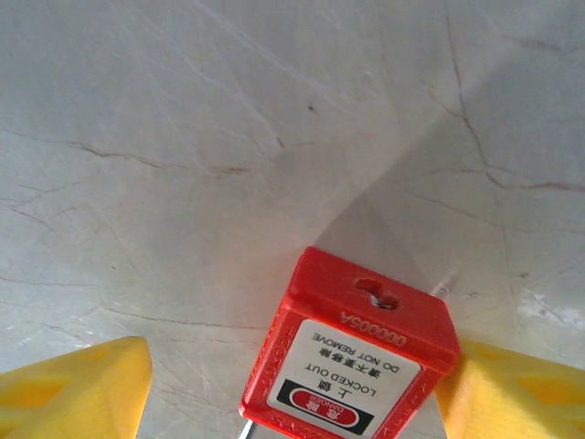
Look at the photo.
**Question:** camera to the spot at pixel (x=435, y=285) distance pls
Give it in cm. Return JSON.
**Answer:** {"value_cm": 9}

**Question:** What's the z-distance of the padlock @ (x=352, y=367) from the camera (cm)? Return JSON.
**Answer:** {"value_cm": 8}

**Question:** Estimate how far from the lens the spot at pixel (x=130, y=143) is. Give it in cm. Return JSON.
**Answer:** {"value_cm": 9}

